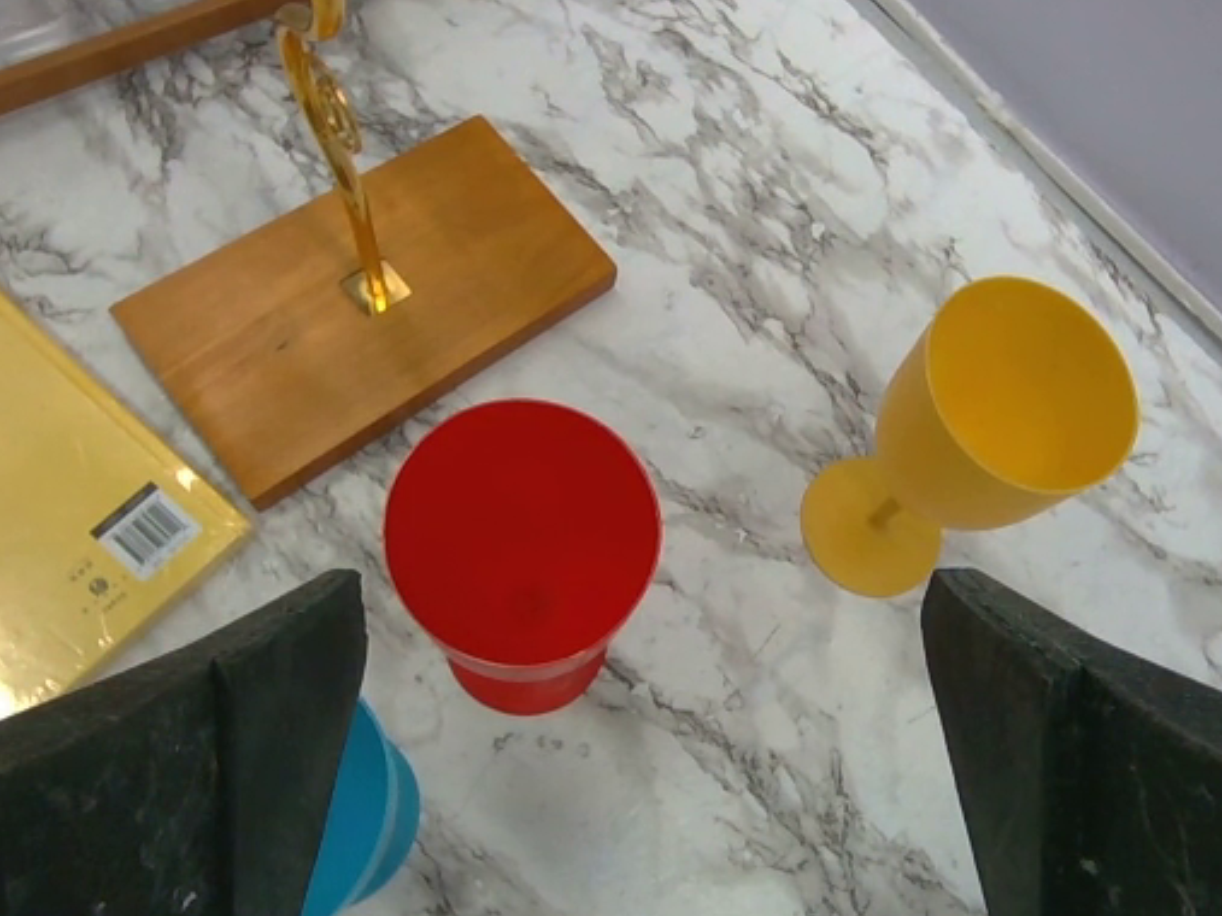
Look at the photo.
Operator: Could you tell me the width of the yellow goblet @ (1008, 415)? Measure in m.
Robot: 0.073
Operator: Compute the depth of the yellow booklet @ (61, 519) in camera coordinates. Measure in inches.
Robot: 15.9
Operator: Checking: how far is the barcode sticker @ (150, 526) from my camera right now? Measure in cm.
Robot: 41.0
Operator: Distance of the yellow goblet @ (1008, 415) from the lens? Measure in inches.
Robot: 15.2
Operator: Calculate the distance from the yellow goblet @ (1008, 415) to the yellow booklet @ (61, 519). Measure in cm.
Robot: 40.3
